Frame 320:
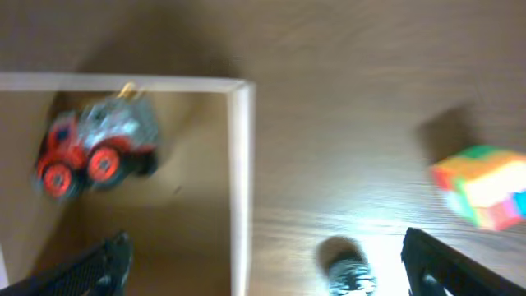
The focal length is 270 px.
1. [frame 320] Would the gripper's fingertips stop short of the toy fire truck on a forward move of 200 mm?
no
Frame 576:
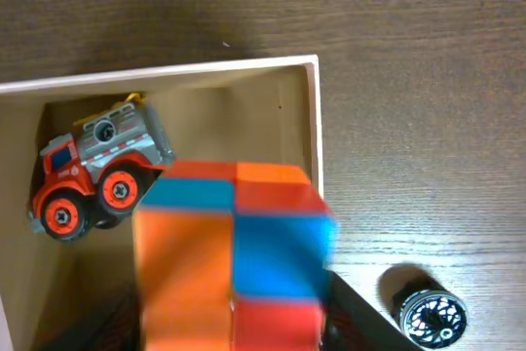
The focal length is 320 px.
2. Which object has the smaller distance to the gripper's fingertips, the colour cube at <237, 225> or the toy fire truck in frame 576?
the colour cube
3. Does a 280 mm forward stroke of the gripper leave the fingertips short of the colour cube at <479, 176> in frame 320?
no
